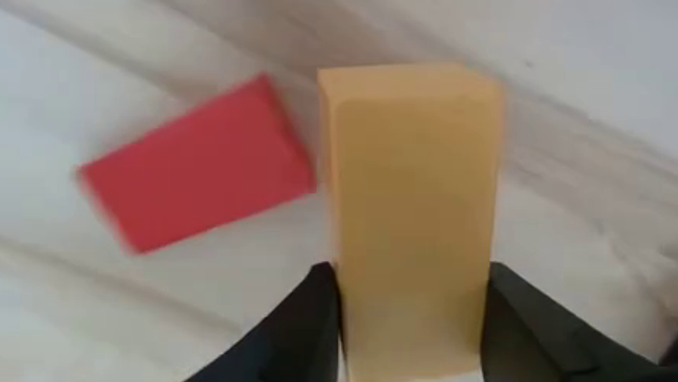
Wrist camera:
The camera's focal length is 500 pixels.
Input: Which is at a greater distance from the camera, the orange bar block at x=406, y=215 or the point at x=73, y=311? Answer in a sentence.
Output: The point at x=73, y=311 is deeper.
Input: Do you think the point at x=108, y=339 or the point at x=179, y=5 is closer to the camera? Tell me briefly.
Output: Closer: the point at x=179, y=5
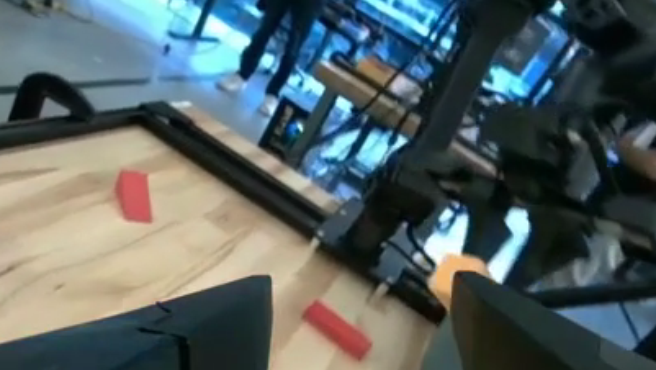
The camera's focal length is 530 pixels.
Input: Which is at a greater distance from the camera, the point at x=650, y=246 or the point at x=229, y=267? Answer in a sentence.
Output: The point at x=229, y=267 is deeper.
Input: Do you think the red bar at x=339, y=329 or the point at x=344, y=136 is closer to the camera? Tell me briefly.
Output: Closer: the red bar at x=339, y=329
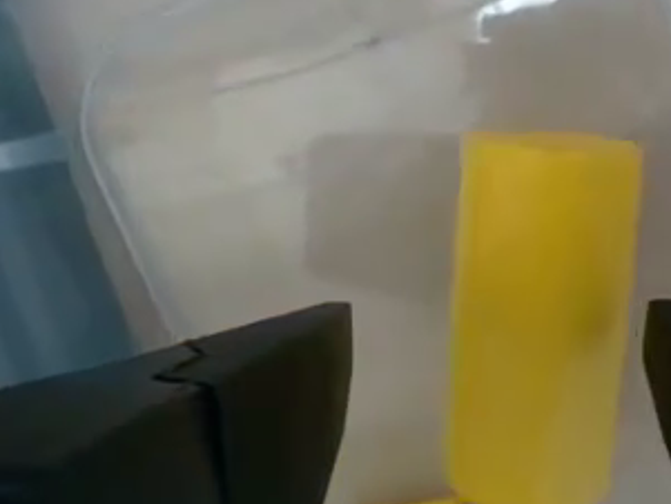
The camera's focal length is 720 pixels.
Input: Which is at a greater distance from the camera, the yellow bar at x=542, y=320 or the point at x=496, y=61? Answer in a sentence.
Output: The point at x=496, y=61 is deeper.
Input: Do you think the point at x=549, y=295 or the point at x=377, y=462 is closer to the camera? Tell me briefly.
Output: Closer: the point at x=549, y=295
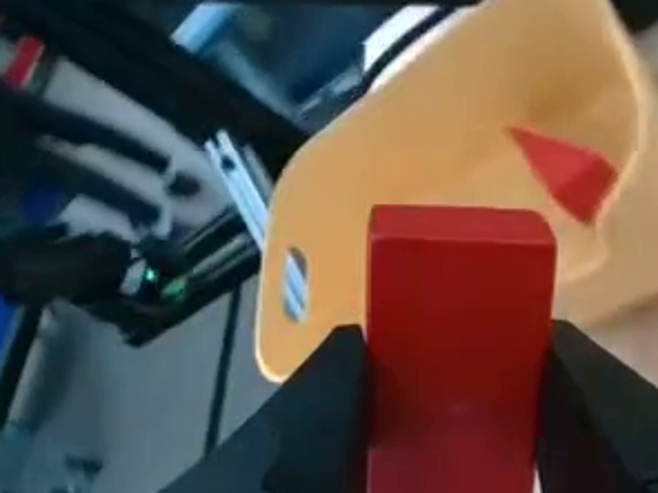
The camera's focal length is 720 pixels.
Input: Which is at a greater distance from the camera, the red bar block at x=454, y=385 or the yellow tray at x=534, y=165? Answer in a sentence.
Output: The yellow tray is deeper.
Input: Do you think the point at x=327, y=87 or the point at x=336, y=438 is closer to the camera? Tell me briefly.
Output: Closer: the point at x=336, y=438
